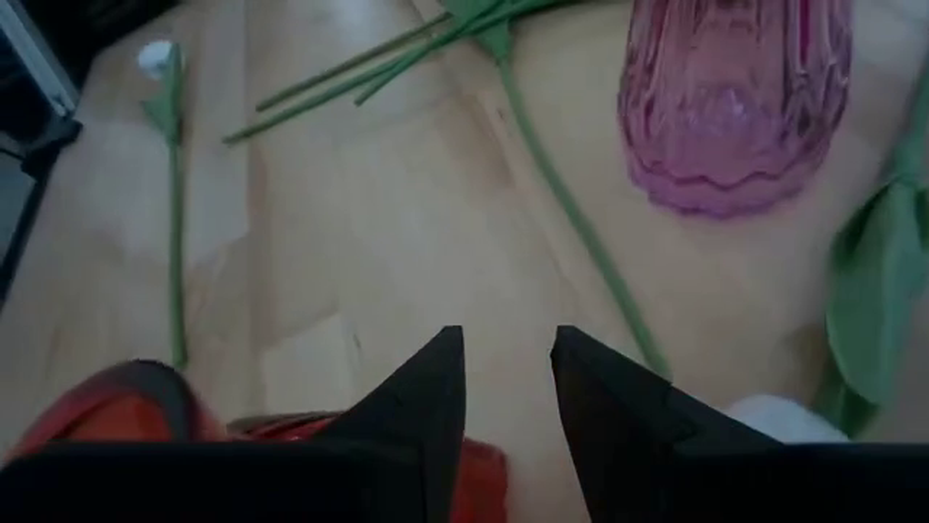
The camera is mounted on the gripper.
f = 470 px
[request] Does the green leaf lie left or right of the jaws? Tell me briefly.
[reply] Looks like right.
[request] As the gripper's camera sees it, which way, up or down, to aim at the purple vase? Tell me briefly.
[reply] Up, in the image.
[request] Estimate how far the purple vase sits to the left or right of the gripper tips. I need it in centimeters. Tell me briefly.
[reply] 7 cm right to line up with the purple vase.
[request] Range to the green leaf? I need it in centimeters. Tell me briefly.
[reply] 13 cm from the camera.
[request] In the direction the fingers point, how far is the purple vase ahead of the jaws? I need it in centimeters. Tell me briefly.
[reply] 5 cm more.
